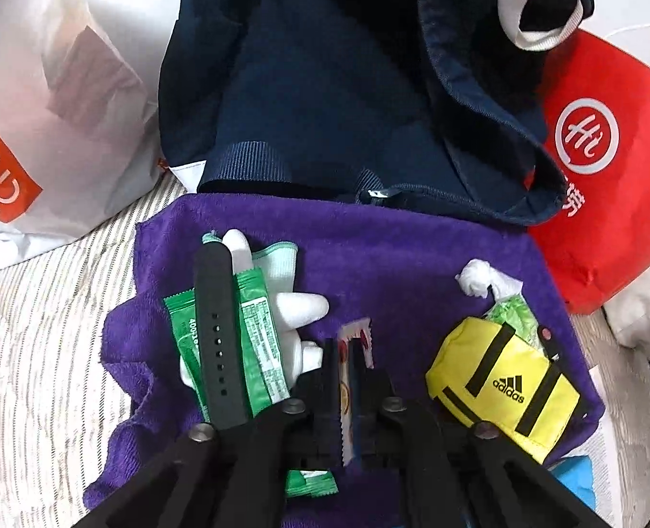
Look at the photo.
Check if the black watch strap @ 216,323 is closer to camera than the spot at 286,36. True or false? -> True.
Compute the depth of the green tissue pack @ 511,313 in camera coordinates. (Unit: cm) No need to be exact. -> Approximately 19 centimetres.
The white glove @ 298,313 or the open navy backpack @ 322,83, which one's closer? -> The white glove is nearer the lens.
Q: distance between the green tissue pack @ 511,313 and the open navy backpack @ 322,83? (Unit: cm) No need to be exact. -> Close to 25 centimetres.
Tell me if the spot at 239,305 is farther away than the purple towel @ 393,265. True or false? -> False.
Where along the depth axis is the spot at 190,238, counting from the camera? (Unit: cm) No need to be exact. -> Roughly 19 centimetres from the viewpoint.
